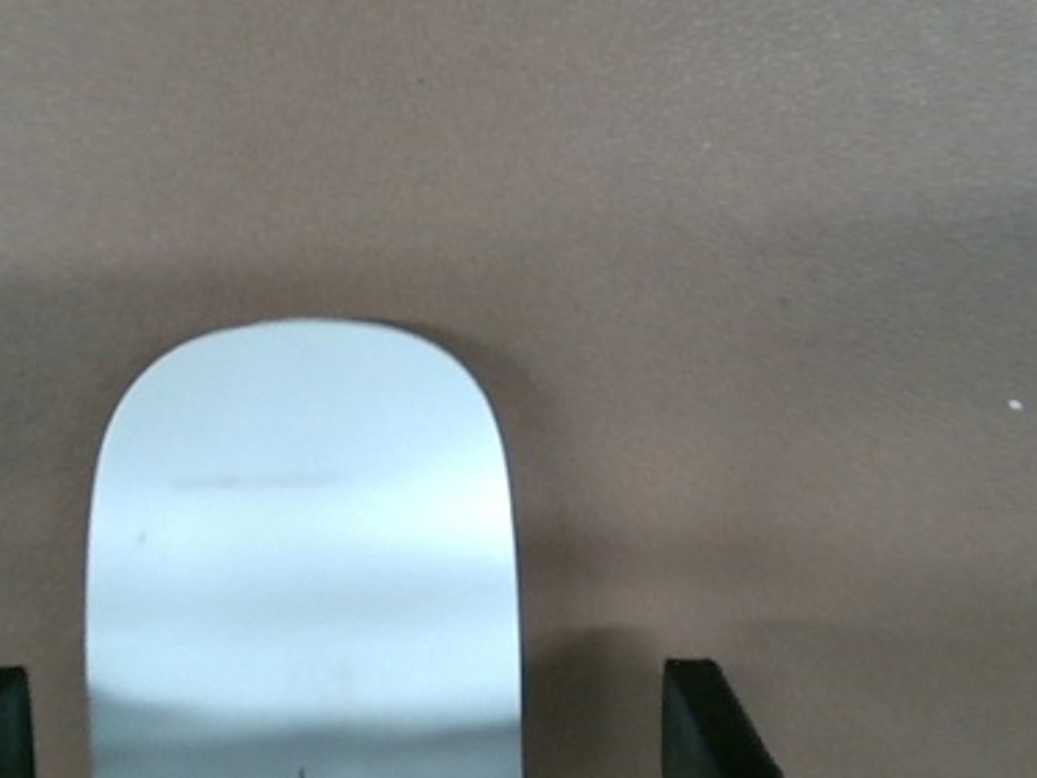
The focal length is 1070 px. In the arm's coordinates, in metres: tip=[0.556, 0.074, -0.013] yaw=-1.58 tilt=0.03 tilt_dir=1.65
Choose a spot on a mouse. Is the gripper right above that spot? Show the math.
Mouse: at (307, 627)
Spot straight below the gripper: (352, 683)
Error right in the picture ≈ -0.002 m
Error up in the picture ≈ 0.020 m
Picture right, in the arm's axes = (cos(yaw), sin(yaw)) = (cos(-1.58), sin(-1.58)) = (-0.009, -1.000)
Picture up, in the arm's axes = (-sin(yaw), cos(yaw)) = (1.000, -0.009)
Move = error right · picture right + error up · picture up = -0.002 · (-0.009, -1.000) + 0.020 · (1.000, -0.009) = (0.020, 0.002) m
New position = tip + move = (0.556, 0.074) + (0.020, 0.002) = (0.576, 0.076) m
Distance to move = √(0.020² + 0.002²) = 0.02010 m
Lined up (within 0.02 m)? 0.02010 ≥ 0.02, so no
